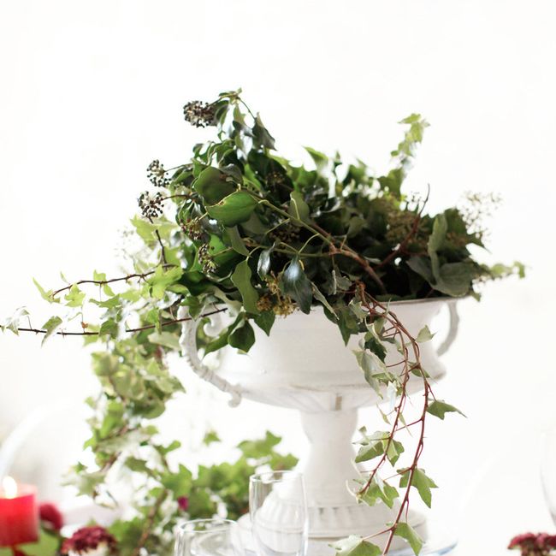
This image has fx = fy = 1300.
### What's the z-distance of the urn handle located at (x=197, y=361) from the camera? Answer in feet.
5.0

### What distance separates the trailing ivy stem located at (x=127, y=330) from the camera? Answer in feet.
4.7

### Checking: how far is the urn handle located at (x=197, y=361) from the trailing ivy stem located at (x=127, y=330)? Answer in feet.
0.4

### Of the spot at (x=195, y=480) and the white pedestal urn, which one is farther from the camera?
spot at (x=195, y=480)

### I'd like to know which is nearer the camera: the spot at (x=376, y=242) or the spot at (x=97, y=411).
spot at (x=376, y=242)

